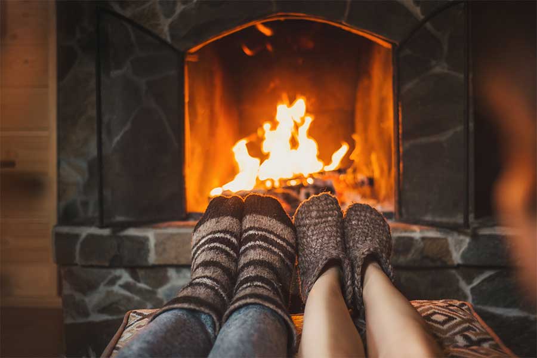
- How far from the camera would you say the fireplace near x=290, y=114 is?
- approx. 200.7 centimetres
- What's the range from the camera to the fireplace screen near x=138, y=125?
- approx. 170.4 centimetres
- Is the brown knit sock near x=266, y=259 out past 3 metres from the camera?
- no
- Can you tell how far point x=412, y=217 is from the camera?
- approx. 166.1 centimetres
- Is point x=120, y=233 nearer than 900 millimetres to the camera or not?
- no
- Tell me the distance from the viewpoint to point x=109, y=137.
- approx. 171.0 centimetres
